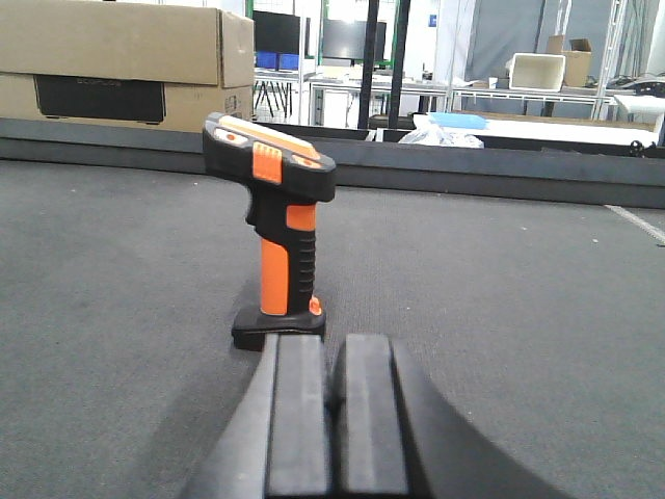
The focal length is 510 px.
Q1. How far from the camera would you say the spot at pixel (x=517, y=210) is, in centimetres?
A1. 84.8 cm

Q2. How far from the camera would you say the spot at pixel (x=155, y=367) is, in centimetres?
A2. 39.5 cm

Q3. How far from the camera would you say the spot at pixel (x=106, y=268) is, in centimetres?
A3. 56.1 cm

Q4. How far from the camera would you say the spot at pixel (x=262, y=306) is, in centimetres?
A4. 42.2 cm

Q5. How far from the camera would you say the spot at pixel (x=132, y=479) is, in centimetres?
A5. 29.4 cm

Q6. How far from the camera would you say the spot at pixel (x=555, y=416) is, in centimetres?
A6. 36.5 cm

